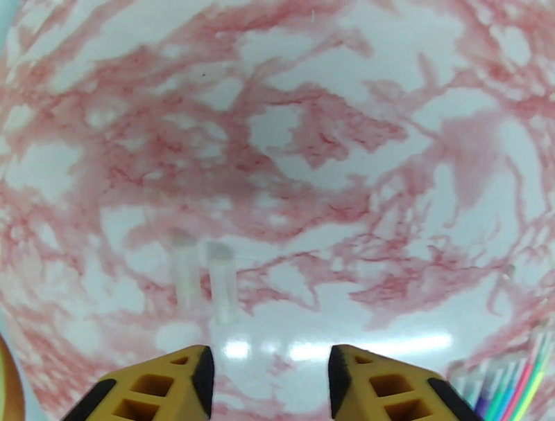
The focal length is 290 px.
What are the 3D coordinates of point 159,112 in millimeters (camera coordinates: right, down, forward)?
(-67, -61, 159)

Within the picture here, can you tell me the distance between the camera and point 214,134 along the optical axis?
15.8cm

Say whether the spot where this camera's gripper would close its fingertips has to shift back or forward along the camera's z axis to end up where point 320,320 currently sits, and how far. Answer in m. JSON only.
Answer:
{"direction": "forward", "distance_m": 0.077}

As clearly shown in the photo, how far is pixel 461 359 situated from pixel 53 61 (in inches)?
15.71

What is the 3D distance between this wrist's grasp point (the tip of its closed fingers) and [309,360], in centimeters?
9.5

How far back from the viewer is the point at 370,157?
15.4 cm

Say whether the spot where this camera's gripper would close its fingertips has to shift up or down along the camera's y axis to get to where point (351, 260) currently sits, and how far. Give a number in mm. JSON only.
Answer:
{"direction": "up", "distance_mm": 22}

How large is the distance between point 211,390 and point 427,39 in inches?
8.53

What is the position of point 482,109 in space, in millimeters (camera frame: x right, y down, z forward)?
(138, -69, 143)

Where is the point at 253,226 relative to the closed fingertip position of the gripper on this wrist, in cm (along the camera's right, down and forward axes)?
(-1.2, -4.2, 7.3)

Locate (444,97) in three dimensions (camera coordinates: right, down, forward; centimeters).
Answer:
(10.6, -7.2, 14.5)

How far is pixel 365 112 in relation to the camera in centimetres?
15.1

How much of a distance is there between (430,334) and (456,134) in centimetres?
13.1

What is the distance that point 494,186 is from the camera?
14.8cm

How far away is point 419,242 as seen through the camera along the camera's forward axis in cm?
15.7

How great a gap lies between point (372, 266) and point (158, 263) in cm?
12.7

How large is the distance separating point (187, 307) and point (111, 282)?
2.29 inches

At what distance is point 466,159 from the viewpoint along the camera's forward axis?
148 mm

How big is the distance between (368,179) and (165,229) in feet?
0.392

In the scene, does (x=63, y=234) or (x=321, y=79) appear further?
(x=63, y=234)

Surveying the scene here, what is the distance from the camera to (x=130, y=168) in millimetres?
164

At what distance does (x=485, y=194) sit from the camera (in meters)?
0.150

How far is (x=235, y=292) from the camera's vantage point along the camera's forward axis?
0.552 feet
